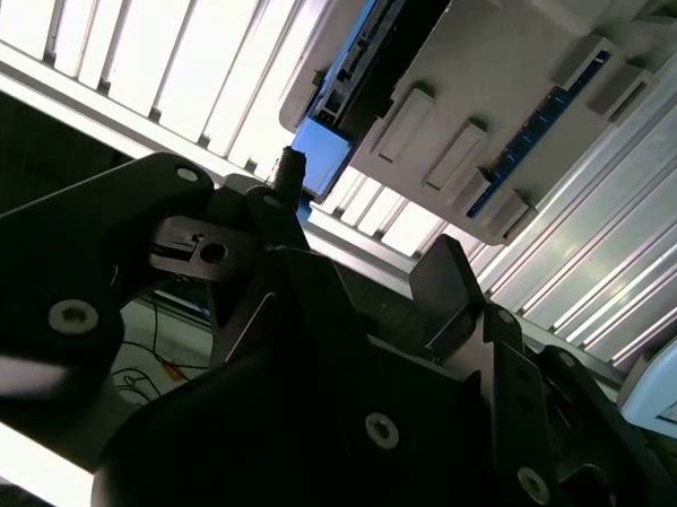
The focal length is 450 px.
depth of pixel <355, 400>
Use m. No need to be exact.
0.07
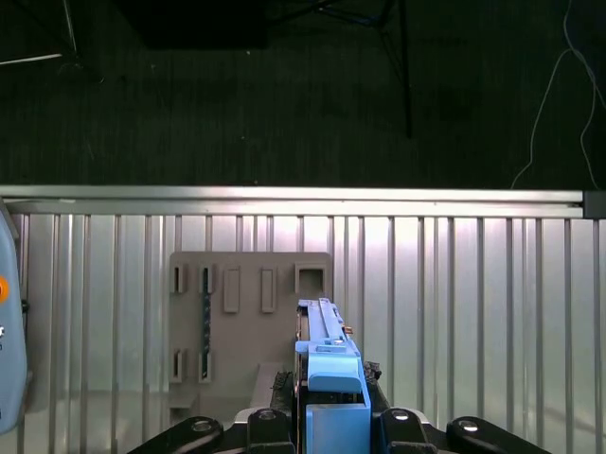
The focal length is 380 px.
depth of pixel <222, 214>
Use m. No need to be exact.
0.49
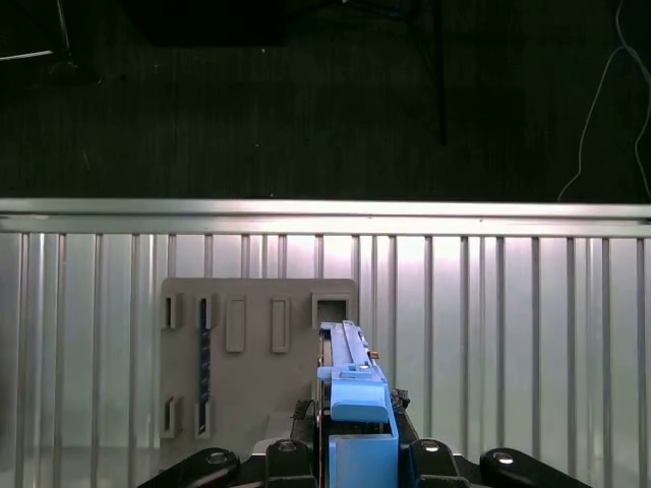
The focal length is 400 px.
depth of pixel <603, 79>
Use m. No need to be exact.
1.30
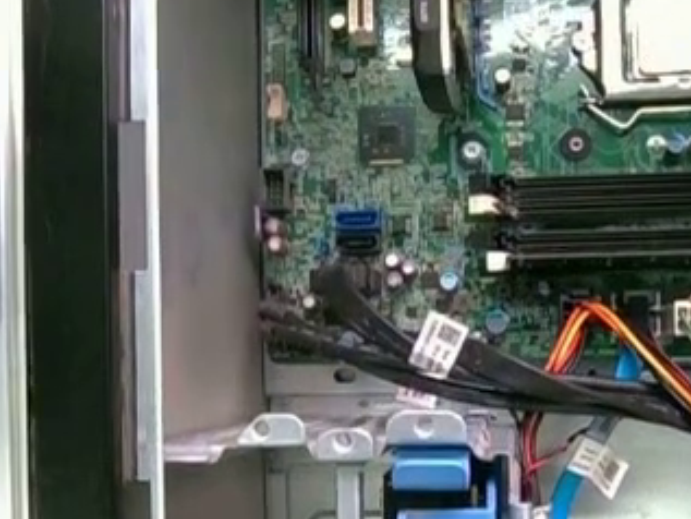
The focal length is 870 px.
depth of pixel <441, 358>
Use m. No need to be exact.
0.26
